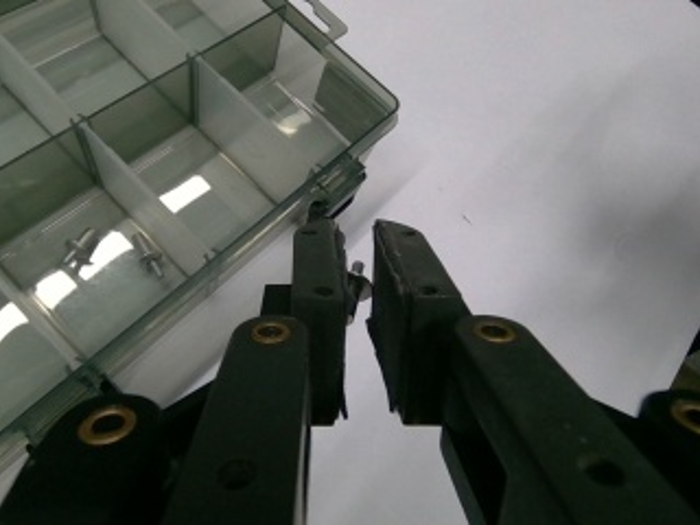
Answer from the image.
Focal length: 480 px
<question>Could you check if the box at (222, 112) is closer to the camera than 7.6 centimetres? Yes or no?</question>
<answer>No.</answer>
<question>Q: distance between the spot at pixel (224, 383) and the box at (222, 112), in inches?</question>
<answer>Just about 5.8 inches.</answer>
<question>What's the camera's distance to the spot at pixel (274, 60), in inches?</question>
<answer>About 8.4 inches from the camera.</answer>
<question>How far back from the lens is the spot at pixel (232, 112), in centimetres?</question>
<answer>It's 17.7 centimetres away.</answer>
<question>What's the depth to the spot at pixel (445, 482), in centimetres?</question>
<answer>The spot at pixel (445, 482) sits about 18.0 centimetres away.</answer>
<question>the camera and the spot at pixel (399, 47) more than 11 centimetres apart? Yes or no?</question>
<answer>Yes.</answer>
